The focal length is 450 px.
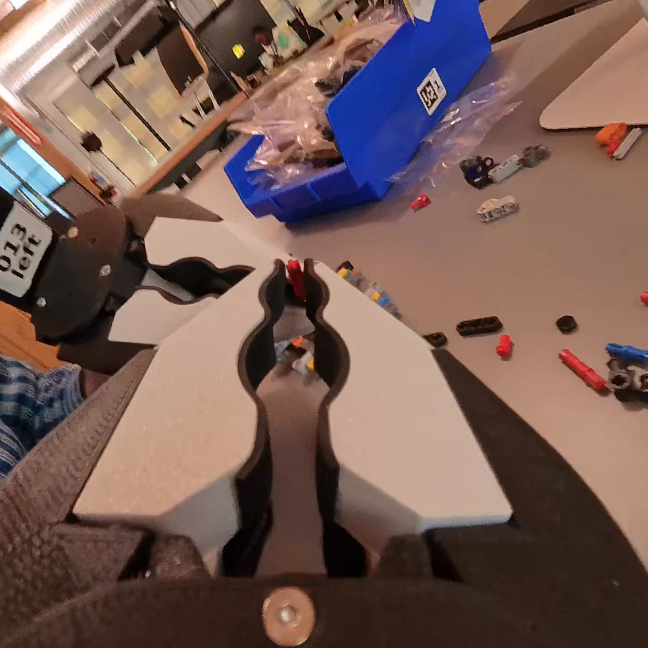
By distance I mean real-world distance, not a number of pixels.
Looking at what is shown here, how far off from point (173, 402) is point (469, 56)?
1.821 ft

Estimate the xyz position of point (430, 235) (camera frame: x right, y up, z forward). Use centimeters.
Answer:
(7.8, 6.7, 33.7)

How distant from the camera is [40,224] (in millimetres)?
213

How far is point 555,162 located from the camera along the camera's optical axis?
30.3 cm

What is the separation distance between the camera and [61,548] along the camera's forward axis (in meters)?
0.06

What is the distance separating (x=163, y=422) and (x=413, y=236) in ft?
0.99

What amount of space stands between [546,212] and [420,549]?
26.3 centimetres

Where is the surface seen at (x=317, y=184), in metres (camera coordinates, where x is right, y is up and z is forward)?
(-0.008, 0.139, 0.440)

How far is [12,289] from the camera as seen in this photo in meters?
0.20

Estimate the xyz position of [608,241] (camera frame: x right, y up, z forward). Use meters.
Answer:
(0.140, 0.042, 0.231)

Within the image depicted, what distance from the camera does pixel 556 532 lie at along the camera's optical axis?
0.07 metres

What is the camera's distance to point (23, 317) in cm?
67.3

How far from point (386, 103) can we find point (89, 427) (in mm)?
428

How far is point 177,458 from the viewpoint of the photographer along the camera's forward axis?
0.07m

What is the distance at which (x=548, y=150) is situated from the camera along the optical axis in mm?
318

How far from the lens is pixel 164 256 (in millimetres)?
197
